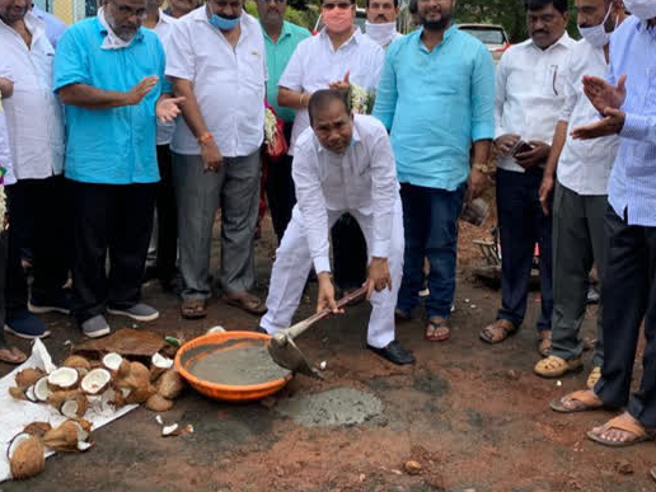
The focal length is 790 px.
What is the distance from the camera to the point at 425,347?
486 centimetres

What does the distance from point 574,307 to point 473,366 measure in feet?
2.23

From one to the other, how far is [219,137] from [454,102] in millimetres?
1511

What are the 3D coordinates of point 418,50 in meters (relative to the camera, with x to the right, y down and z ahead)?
(0.55, -1.19, 4.80)

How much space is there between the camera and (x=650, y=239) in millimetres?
3360

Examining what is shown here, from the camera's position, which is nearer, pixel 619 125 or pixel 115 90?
pixel 619 125

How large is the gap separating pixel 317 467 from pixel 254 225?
2.39m

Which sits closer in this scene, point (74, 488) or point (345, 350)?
point (74, 488)

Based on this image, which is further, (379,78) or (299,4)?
(299,4)

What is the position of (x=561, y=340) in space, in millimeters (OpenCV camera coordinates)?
(1334, 538, 4461)

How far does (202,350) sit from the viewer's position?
433cm

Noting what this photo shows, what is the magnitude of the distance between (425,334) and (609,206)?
177 cm

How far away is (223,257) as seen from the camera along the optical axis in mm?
5507

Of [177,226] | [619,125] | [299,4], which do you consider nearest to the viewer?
[619,125]

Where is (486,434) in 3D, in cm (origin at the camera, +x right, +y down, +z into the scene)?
(77, 91, 379)

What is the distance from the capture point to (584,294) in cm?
435

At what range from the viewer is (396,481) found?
335 cm

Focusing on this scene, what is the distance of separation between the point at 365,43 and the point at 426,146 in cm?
106

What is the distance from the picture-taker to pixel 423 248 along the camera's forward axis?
5.14 meters

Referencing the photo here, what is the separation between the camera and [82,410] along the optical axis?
381 cm

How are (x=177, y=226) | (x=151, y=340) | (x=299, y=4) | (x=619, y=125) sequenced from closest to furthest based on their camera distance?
(x=619, y=125) → (x=151, y=340) → (x=177, y=226) → (x=299, y=4)

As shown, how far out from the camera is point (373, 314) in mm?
4659

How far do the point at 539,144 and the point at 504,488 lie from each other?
2.13m
